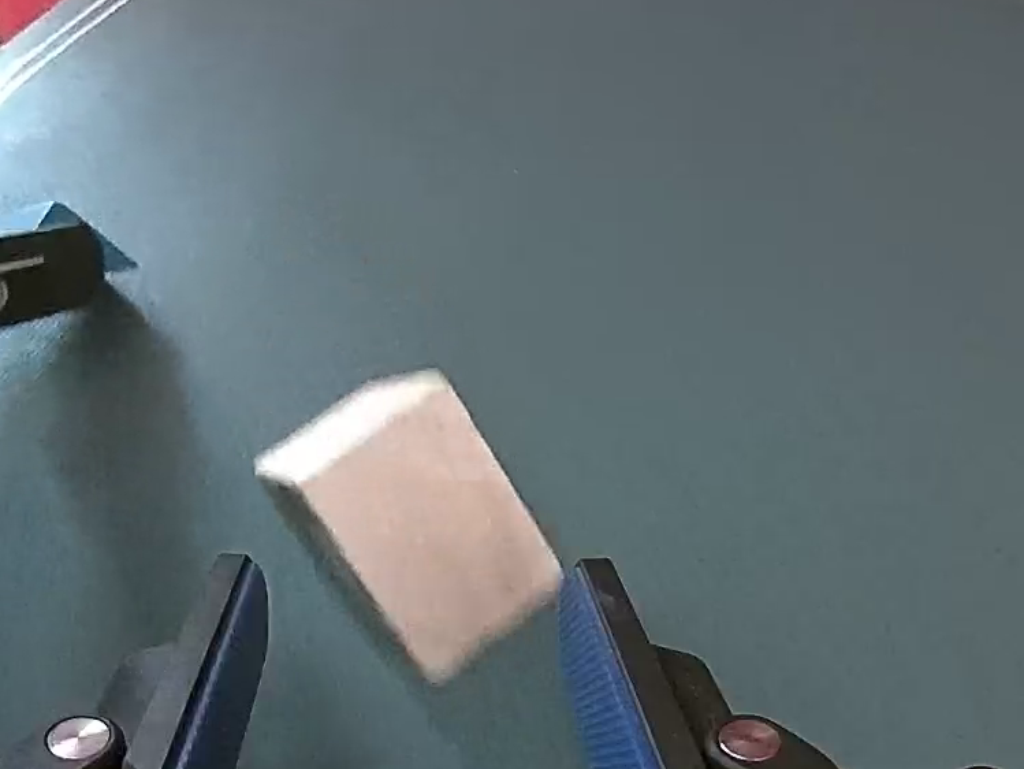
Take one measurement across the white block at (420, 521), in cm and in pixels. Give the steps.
True size ~ 3.2 cm
Edge pixels: (337, 580), (499, 465)
Apparent size = sqrt((499 - 337)**2 + (580 - 465)**2) = 199 px
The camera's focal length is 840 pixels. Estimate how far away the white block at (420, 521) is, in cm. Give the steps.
Distance from the camera = focal length * true size / apparent size = 840 * 3.2 / 199 = 13.5 cm
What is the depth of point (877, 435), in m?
0.15
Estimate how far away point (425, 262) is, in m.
0.20
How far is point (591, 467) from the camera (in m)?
0.15
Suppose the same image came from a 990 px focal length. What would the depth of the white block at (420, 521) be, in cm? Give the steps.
Distance from the camera = focal length * true size / apparent size = 990 * 3.2 / 199 = 15.9 cm
